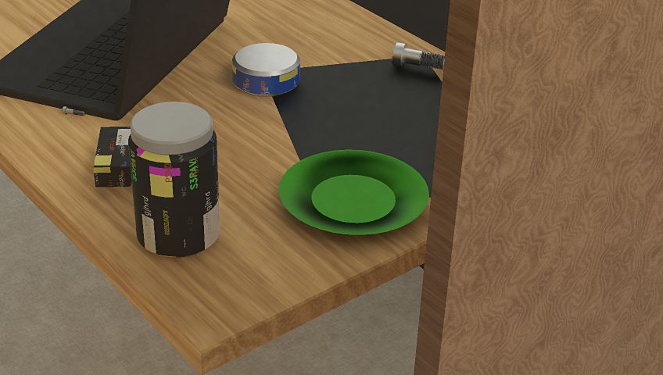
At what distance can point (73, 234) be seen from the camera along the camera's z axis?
1.124 meters

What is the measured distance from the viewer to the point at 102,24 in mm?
1470

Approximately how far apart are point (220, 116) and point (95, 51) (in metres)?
0.218

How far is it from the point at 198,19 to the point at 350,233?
0.455 m

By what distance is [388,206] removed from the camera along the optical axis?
1.149 meters

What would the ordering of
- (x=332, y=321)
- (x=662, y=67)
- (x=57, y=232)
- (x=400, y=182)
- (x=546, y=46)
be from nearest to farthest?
(x=546, y=46)
(x=662, y=67)
(x=400, y=182)
(x=332, y=321)
(x=57, y=232)

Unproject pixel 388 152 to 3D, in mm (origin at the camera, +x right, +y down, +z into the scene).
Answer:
(66, -40, 1244)

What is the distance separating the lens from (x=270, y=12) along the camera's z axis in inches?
60.84

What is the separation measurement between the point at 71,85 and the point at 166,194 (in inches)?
14.58

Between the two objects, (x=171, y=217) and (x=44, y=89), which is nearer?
(x=171, y=217)

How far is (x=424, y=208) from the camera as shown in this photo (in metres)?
1.130

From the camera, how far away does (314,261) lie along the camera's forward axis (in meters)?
1.076

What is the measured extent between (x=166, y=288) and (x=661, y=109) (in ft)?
1.731

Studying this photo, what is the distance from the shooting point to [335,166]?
3.938ft

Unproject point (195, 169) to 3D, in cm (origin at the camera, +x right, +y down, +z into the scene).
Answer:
(-12.8, -1.6, 101.8)

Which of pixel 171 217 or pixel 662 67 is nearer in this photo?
pixel 662 67

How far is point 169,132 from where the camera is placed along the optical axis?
3.314 ft
